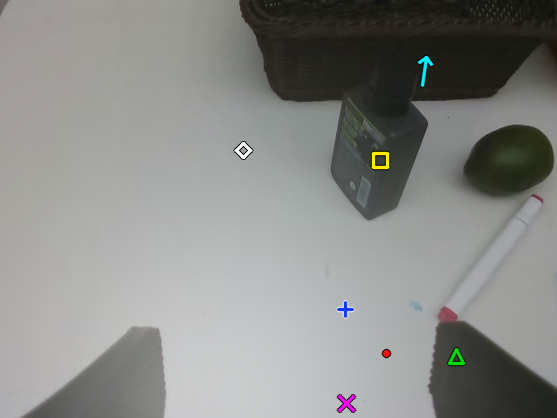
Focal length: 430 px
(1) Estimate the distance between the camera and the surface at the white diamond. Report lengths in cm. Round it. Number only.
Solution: 49
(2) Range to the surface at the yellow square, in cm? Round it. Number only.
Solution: 36
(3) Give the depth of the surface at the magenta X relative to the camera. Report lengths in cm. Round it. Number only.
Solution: 32
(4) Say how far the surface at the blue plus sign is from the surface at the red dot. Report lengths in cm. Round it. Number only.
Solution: 5
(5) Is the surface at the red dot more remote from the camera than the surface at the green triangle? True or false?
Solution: True.
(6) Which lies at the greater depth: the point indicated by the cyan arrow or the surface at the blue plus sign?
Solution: point indicated by the cyan arrow
